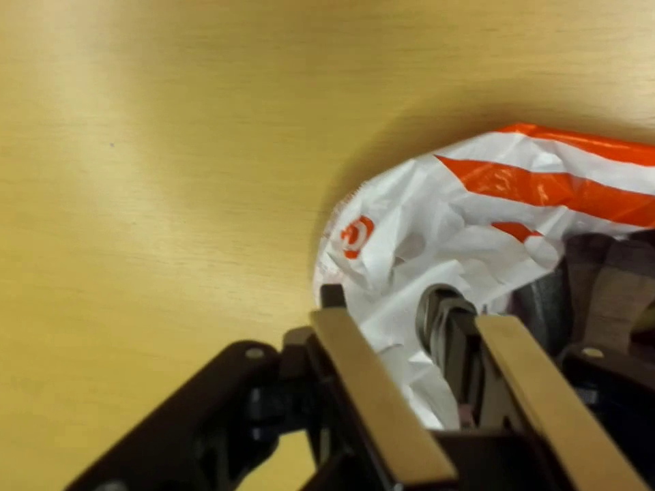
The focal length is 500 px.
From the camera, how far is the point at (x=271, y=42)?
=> around 0.363 m
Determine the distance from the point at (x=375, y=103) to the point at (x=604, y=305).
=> around 0.199 m
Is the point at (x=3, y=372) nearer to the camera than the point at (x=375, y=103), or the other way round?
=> the point at (x=375, y=103)
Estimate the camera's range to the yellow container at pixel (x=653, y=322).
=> around 0.334 m
